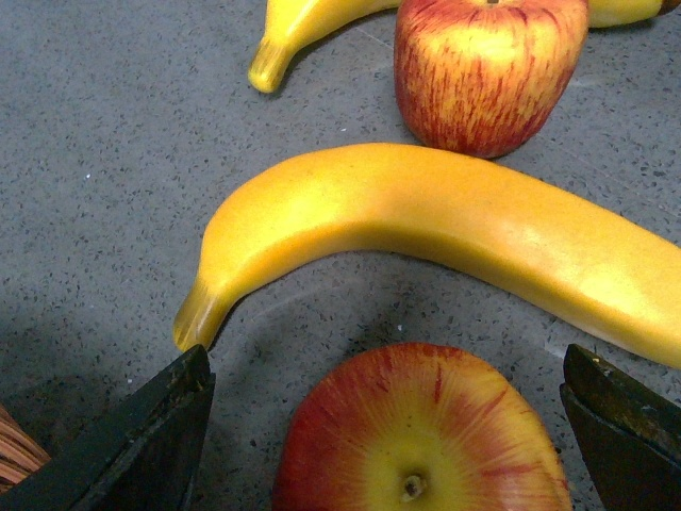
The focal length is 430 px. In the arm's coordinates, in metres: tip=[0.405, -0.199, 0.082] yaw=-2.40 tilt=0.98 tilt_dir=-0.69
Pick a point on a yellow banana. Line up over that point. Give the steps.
Yellow banana: at (466, 213)
Spot straight below the gripper: (377, 351)
Offset right in the image: about 0.028 m
Offset up in the image: about 0.049 m
Image right, in the arm's axes = (cos(yaw), sin(yaw)) = (cos(-2.40), sin(-2.40)) = (-0.737, -0.675)
Image up, in the arm's axes = (-sin(yaw), cos(yaw)) = (0.675, -0.737)
Move = offset right * image right + offset up * image up = 0.028 * (-0.737, -0.675) + 0.049 * (0.675, -0.737) = (0.012, -0.055) m
Goal = tip + move = (0.405, -0.199) + (0.012, -0.055) = (0.417, -0.254) m
Distance to move = sqrt(0.012^2 + (-0.055)^2) = 0.056 m
Already lined up (within 0.02 m)? 0.056 >= 0.02, so no
